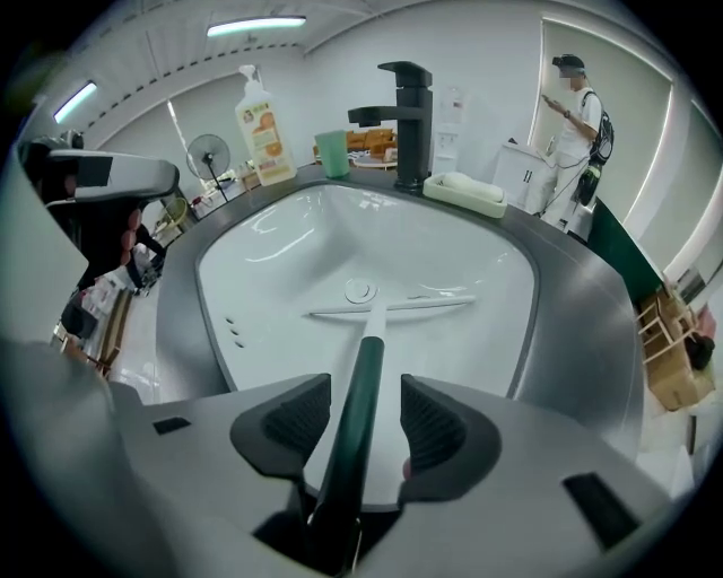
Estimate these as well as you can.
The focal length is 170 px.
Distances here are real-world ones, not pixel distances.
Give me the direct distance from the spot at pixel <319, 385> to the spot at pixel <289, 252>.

292 mm.

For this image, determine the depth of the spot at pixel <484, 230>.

193 mm.

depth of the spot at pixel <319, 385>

91 mm.

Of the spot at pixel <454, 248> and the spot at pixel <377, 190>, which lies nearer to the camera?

The spot at pixel <454, 248>.

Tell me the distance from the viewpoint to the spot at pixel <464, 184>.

206 mm.

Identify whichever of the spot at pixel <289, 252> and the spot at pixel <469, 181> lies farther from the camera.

The spot at pixel <289, 252>.

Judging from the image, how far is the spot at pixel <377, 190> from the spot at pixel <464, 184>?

142 mm.

